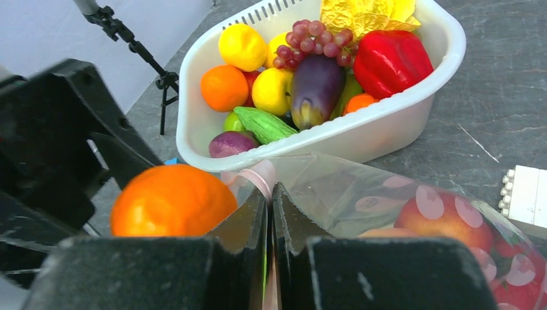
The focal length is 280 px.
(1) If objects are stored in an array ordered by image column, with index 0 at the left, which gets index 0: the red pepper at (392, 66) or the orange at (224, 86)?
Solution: the orange
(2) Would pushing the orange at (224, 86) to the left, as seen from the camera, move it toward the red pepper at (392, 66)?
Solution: no
